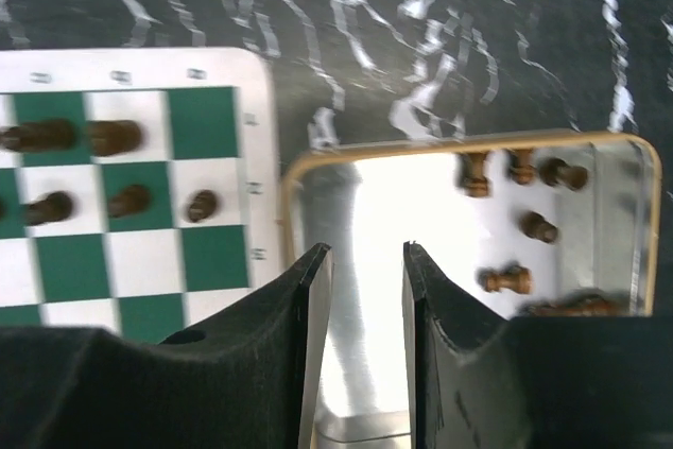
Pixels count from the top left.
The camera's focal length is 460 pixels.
fingertip plane to the pawn at pixel (51, 209):
6.0 cm.
TCP to the board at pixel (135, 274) along tool axis:
4.8 cm.
left or right from the jaws to the pawn at pixel (51, 209):
Left.
the board left/right from fingers:
Left by 13.0 cm.
